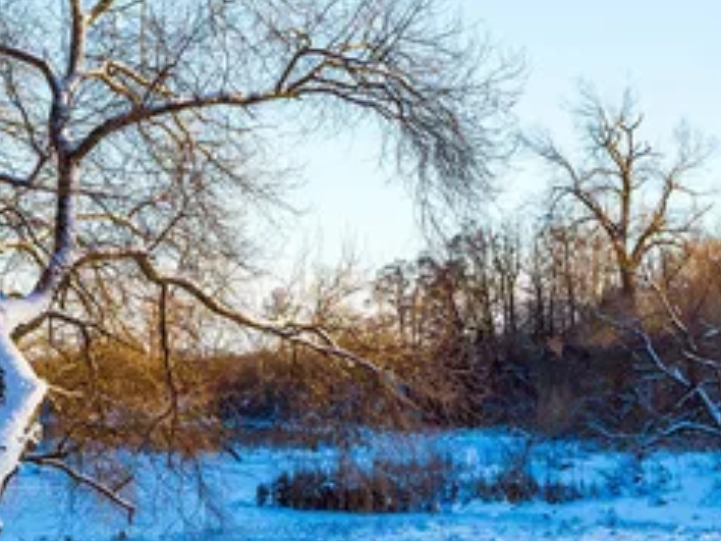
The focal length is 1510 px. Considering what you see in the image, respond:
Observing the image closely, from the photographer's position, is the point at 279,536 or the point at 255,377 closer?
the point at 255,377

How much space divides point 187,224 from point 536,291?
28.3m

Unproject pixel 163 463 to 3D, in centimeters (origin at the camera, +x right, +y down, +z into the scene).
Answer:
(-158, 154, 1210)

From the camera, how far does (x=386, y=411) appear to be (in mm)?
11253

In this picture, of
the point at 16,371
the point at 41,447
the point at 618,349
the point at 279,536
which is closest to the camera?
the point at 16,371

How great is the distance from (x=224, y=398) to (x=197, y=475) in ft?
3.81

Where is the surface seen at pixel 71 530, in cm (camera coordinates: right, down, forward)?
(-449, 403, 2340)

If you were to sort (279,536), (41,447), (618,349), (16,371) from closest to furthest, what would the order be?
(16,371) → (41,447) → (279,536) → (618,349)

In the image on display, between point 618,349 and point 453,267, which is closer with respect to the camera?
point 453,267

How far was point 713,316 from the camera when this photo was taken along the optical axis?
1441 inches

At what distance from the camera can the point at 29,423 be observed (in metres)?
9.85

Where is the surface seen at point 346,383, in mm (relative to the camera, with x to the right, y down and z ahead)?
(-106, 848, 11365)

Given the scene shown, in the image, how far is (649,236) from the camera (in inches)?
1417

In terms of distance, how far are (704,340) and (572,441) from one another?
450 cm

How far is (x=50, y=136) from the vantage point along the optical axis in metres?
10.9

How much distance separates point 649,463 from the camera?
1082 inches

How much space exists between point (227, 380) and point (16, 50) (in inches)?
121

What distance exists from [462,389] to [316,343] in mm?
1133

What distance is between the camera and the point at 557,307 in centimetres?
4358

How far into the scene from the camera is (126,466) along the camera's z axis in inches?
461

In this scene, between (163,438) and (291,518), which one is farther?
(291,518)

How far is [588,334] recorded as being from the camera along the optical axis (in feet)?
119

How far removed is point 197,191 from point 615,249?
85.1 feet
